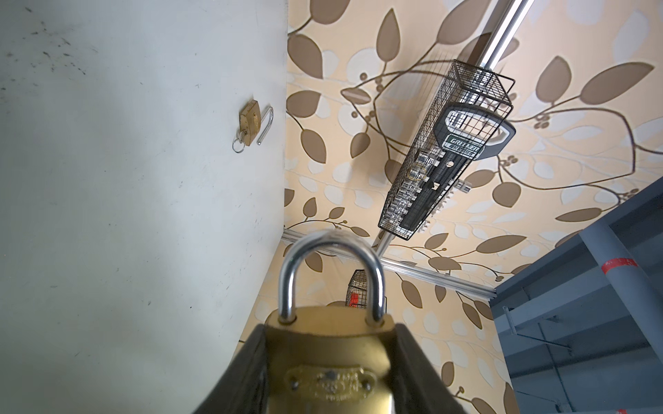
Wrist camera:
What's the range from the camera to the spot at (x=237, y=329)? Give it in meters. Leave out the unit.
0.632
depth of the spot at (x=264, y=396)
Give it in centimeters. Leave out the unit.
8.2
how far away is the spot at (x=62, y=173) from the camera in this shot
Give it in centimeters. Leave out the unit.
15.4
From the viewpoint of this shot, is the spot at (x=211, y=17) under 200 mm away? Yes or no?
No.
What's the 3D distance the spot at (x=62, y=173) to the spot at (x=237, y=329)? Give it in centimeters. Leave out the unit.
58.8
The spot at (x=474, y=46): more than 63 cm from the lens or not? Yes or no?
No.
